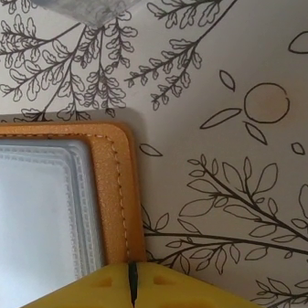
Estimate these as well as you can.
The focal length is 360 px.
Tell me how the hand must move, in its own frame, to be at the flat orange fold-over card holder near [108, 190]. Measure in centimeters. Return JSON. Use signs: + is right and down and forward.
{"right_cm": -0.6, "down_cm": -2.4, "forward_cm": 0.6}
